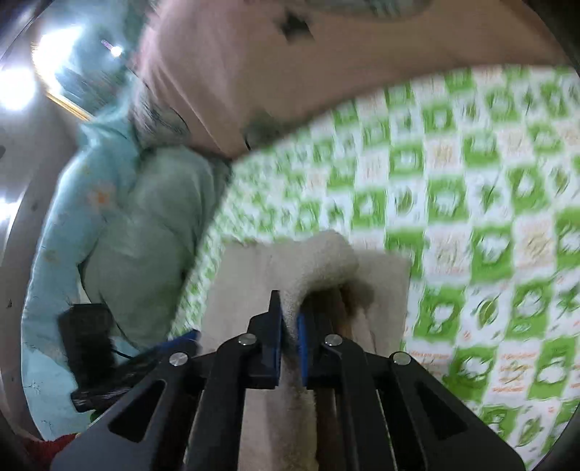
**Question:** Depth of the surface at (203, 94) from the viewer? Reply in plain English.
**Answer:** The camera is separated from the surface at (203, 94) by 0.312 m.

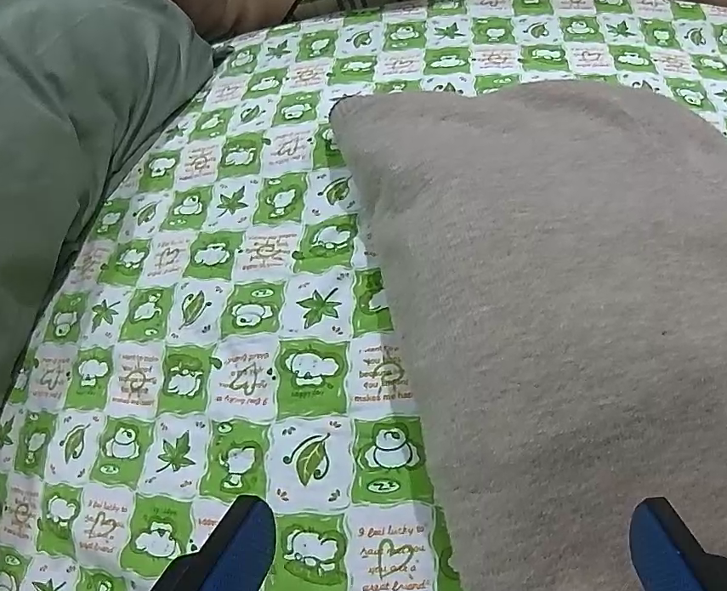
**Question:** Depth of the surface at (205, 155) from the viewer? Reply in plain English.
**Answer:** The camera is separated from the surface at (205, 155) by 0.408 m.

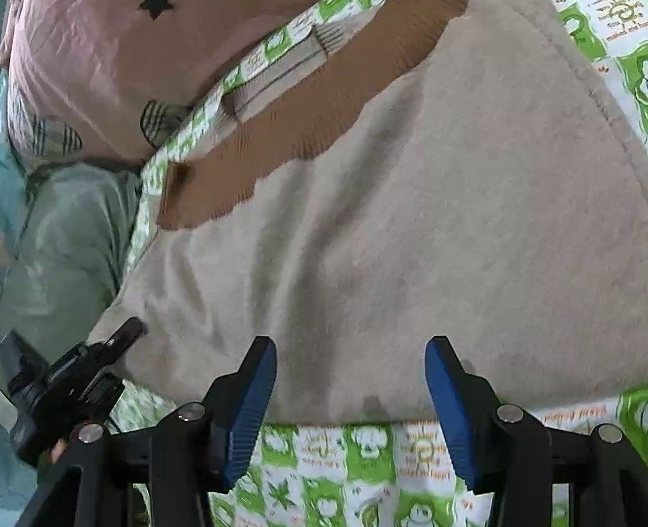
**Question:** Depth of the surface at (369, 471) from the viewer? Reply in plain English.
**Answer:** The camera is separated from the surface at (369, 471) by 0.194 m.

